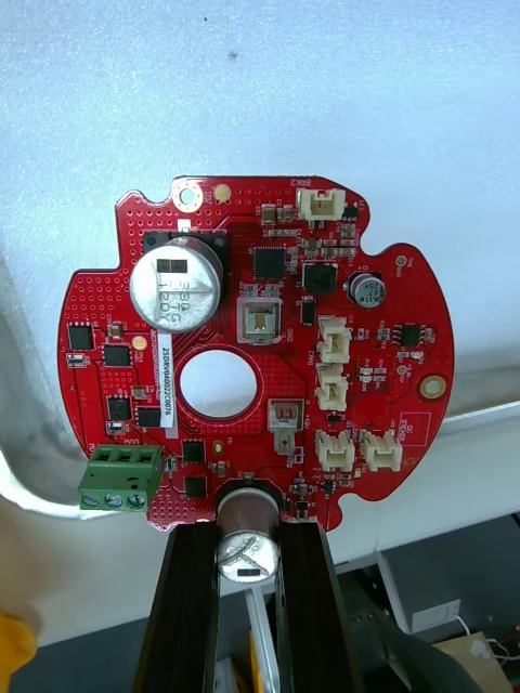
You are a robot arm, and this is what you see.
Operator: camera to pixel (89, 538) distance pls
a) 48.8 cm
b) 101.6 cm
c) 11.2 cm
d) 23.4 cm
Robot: d) 23.4 cm
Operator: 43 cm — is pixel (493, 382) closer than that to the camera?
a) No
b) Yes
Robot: b) Yes
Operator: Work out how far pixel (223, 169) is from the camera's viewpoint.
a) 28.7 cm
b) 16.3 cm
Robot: b) 16.3 cm
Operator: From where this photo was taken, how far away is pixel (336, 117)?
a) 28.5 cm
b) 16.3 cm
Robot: b) 16.3 cm
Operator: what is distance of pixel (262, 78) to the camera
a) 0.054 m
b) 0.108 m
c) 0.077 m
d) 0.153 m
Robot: d) 0.153 m
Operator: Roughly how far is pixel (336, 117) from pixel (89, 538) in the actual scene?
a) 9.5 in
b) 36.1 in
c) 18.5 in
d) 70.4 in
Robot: a) 9.5 in
